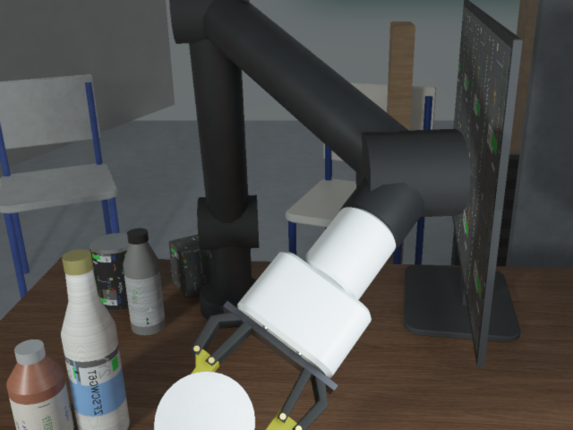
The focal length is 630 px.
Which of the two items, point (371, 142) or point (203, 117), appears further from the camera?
point (203, 117)

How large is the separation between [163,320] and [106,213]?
6.580ft

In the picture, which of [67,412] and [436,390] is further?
[436,390]

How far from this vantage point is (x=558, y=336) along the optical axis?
36.32 inches

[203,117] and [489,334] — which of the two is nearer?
[203,117]

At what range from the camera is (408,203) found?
54.7cm

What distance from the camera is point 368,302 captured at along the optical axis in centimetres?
102.5

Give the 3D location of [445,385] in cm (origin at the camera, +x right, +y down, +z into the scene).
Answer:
(20.9, 22.4, 82.2)

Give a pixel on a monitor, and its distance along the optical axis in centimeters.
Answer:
[482,215], 73.6 centimeters

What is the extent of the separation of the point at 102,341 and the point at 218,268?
0.288 metres

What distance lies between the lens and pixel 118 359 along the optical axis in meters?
0.724

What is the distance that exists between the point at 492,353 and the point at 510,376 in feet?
0.178

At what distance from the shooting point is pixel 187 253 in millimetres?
1028

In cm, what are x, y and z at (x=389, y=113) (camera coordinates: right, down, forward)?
(35.4, -34.8, 214.5)

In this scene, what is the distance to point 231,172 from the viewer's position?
2.817 ft

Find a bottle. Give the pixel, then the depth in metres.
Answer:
[38,391], 0.680 metres

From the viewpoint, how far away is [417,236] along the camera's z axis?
244.1cm

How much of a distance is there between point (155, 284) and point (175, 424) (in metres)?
0.568

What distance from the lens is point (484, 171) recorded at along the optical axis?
73.2 centimetres
